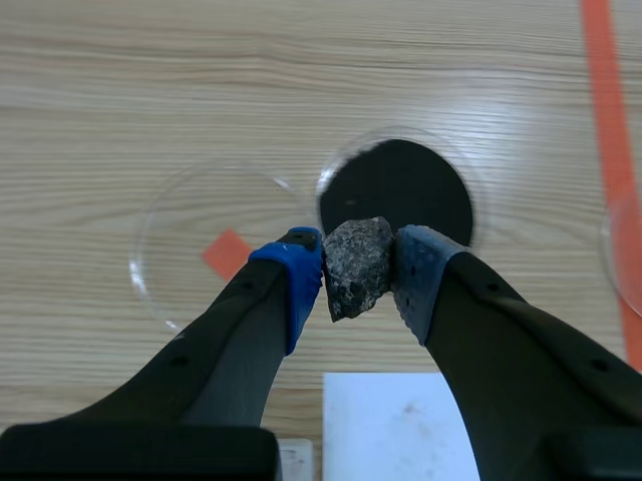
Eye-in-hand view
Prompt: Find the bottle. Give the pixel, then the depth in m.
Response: I can't see the bottle here.

